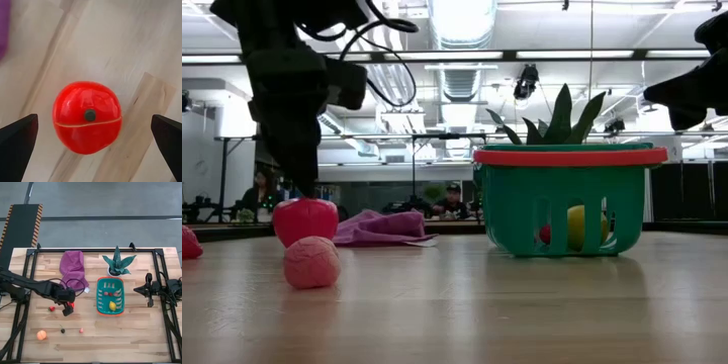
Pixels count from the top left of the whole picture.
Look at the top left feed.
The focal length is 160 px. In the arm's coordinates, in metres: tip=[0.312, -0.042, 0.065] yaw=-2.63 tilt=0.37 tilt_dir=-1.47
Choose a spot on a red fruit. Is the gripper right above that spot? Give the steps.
Red fruit: pixel (87, 123)
Going straight down, the gripper lands at: (94, 120)
Error right in the picture ~ -0.005 m
Error up in the picture ~ -0.003 m
Picture right, in the arm's axes = (cos(yaw), sin(yaw)) = (cos(-2.63), sin(-2.63)) = (-0.872, -0.490)
Picture up, in the arm's axes = (-sin(yaw), cos(yaw)) = (0.490, -0.872)
Move = error right * picture right + error up * picture up = -0.005 * (-0.872, -0.490) + (-0.003) * (0.490, -0.872) = (0.003, 0.005) m
Target = tip + move = (0.312, -0.042) + (0.003, 0.005) = (0.315, -0.037) m
Length of the move = sqrt(0.003**2 + 0.005**2) = 0.006 m
Lined up (within 0.02 m)? 0.006 < 0.02, so yes
